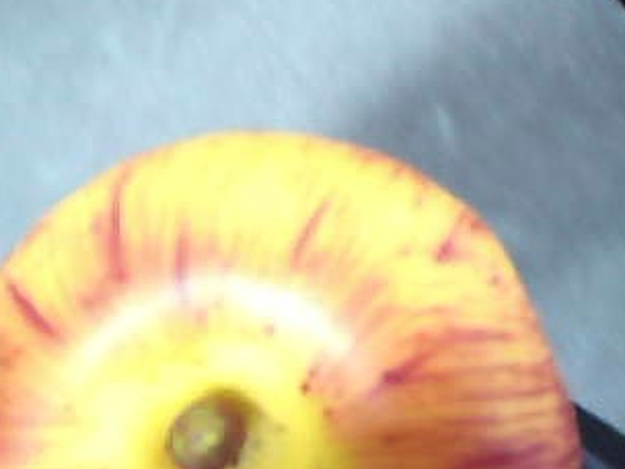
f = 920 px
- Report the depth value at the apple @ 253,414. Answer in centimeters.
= 8.5
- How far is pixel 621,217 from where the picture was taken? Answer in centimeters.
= 27.0
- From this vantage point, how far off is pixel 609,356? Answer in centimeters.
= 26.9
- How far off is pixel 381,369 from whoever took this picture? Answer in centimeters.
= 8.4
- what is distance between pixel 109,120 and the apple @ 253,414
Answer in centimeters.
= 17.6
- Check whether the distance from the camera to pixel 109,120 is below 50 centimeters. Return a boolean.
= true
